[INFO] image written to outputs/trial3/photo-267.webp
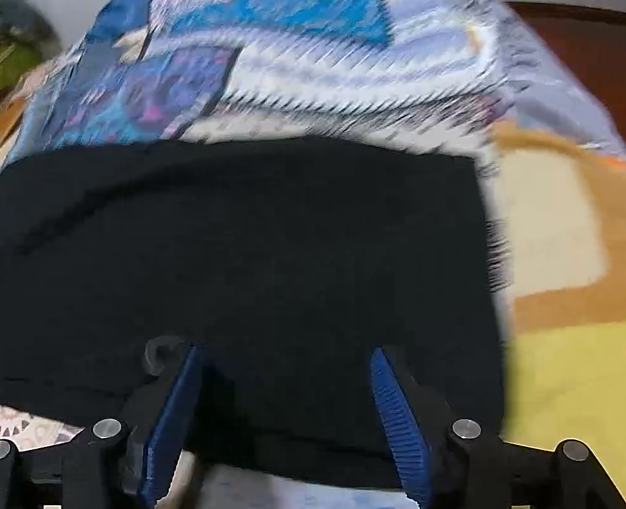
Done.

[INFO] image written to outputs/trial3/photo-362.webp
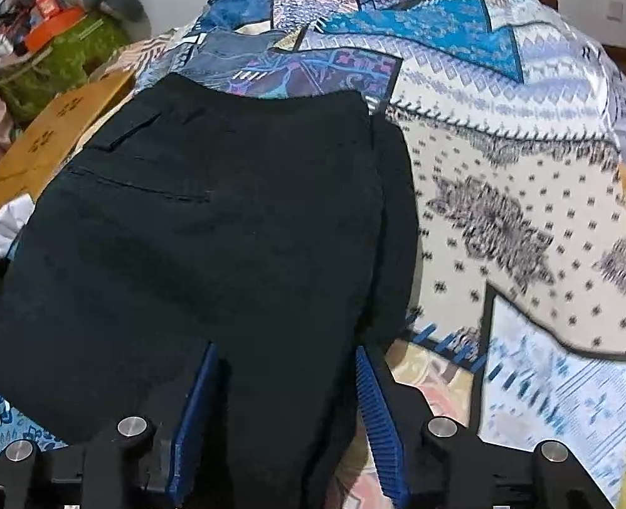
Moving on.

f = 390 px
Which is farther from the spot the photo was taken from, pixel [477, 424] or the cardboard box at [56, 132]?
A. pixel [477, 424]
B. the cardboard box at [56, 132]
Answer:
B.
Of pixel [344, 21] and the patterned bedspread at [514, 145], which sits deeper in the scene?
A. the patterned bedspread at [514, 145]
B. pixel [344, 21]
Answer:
B.
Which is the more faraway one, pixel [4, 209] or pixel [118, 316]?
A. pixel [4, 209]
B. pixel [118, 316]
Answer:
A.
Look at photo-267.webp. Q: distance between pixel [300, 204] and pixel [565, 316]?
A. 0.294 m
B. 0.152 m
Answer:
B.
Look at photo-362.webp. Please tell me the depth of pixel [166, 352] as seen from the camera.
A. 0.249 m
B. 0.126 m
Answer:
B.
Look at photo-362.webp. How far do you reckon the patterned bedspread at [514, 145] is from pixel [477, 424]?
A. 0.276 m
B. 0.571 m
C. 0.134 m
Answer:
A.
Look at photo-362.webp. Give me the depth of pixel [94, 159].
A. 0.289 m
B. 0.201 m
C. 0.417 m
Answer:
B.
